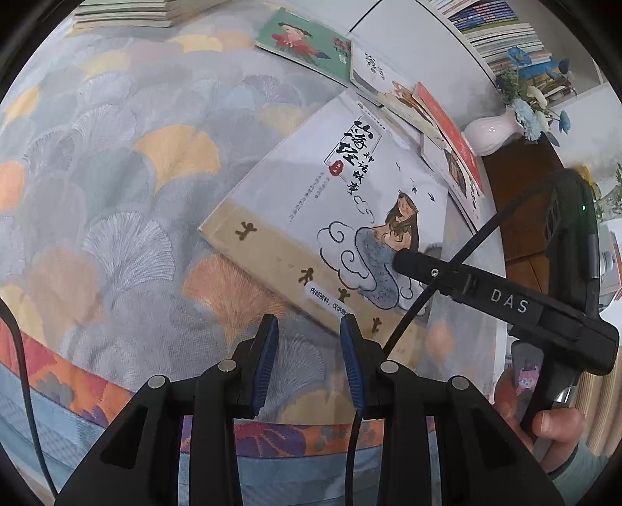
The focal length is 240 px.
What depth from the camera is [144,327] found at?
85 mm

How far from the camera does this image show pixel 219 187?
118 mm

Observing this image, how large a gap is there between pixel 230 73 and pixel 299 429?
0.812 ft

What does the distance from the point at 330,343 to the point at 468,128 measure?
61.0 centimetres

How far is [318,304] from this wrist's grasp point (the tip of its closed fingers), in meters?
0.011

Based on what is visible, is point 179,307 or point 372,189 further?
point 372,189

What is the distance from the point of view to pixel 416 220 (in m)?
0.200

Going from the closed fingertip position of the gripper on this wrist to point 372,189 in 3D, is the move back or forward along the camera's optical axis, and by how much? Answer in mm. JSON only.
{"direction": "forward", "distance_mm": 48}

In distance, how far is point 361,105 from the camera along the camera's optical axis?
0.680 feet

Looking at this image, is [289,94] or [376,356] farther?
[289,94]

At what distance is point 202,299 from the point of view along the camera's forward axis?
0.335 feet

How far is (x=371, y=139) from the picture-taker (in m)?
0.197

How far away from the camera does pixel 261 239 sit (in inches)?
4.87

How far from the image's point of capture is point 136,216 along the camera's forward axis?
0.304 ft

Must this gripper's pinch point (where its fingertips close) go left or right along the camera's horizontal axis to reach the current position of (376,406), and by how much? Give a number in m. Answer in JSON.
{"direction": "right", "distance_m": 0.022}

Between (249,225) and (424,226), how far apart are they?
0.163 meters

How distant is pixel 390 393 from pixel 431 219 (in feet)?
0.640

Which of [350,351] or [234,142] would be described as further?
[234,142]

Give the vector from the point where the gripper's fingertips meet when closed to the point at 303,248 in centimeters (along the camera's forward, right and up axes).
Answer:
(0.5, -0.2, 4.0)

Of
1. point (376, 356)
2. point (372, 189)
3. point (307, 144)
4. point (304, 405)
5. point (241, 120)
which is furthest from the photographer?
point (372, 189)

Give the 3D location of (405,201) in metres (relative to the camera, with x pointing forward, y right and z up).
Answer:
(0.198, 0.087, 0.051)

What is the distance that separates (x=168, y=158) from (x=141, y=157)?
17 mm

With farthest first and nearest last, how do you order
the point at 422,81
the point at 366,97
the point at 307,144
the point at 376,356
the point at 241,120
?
the point at 422,81, the point at 366,97, the point at 307,144, the point at 241,120, the point at 376,356

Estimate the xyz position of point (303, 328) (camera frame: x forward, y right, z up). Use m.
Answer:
(0.124, -0.003, -0.037)

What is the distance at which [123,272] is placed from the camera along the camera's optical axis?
3.35 inches

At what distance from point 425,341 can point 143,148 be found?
0.786 ft

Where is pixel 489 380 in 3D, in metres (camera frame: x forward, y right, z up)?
(0.242, 0.266, -0.179)
